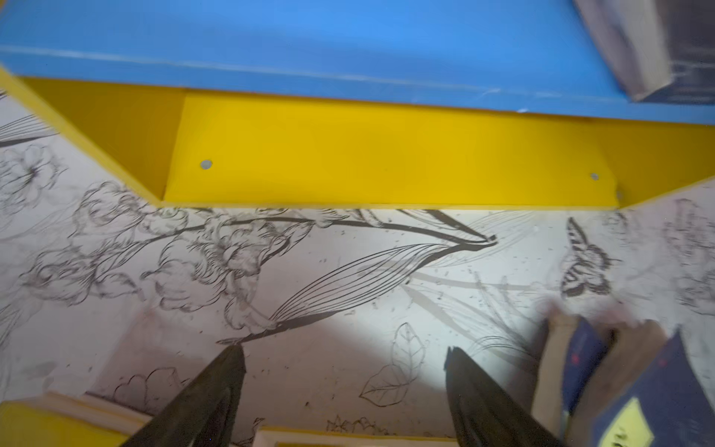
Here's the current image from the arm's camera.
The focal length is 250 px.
Q1. what's the real distance pixel (x=359, y=421) to pixel (x=561, y=245)
(in m) No need to be exact.
A1. 0.26 m.

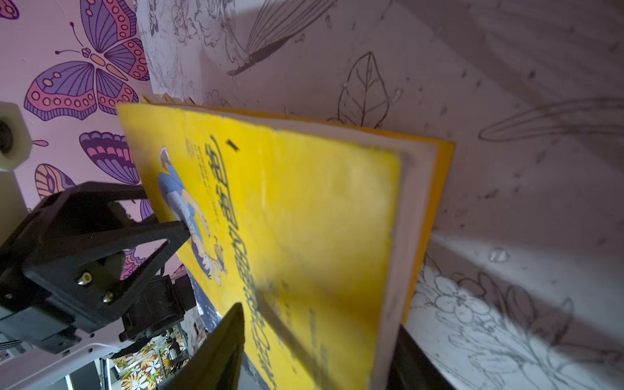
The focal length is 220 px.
Q2. what's the real distance pixel (x=405, y=63) to pixel (x=400, y=337)
(in m) No need to be exact.
A2. 0.10 m.

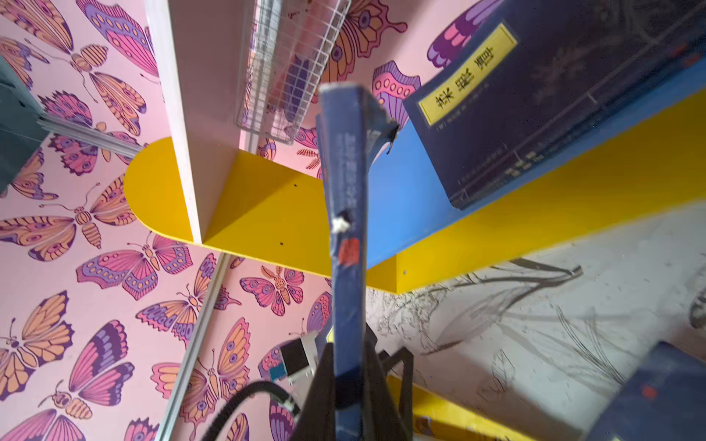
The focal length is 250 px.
Q3. what's the real distance pixel (x=118, y=238) to pixel (x=568, y=357)
(in m) No need to be exact.
A3. 0.97 m.

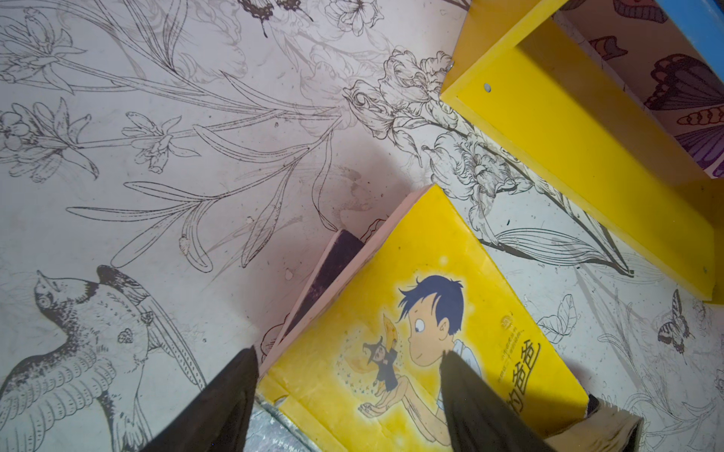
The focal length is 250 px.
Q4. what's the real distance pixel (x=615, y=271) to pixel (x=621, y=378)
(in m) No need to be exact.
A4. 0.11 m.

